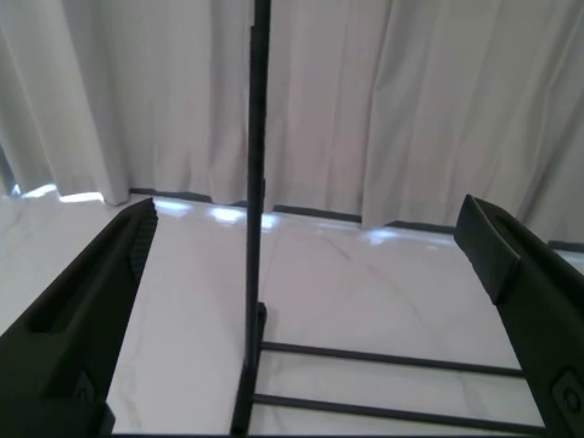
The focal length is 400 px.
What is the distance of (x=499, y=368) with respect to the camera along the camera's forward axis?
982 millimetres

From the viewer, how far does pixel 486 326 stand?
3.638 feet

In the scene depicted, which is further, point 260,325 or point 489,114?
point 489,114

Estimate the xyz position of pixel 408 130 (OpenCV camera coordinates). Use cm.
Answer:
(38.1, -28.9, 130.5)

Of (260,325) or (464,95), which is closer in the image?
(260,325)

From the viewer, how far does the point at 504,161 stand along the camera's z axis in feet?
4.273

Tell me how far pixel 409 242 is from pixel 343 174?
33.4cm

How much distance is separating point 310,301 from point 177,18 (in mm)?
933

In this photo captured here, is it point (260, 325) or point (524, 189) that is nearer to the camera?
point (260, 325)

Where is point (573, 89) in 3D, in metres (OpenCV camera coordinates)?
(0.793, -0.365, 1.130)

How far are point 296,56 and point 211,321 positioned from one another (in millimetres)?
834

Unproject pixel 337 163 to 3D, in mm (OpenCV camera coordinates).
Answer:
(161, -194, 1398)

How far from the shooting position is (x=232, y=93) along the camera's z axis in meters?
1.275

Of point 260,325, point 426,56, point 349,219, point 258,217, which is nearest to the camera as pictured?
point 258,217

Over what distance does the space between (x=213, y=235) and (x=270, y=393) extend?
0.619m

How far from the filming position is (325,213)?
1.469 meters

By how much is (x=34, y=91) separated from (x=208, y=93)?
0.564 meters

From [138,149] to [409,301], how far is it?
1069 mm

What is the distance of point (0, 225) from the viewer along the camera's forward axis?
1.280 m

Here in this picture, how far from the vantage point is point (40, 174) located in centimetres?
142.4

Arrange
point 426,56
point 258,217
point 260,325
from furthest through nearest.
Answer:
point 426,56
point 260,325
point 258,217

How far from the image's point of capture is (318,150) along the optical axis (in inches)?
54.71

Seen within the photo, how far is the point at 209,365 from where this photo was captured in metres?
0.929
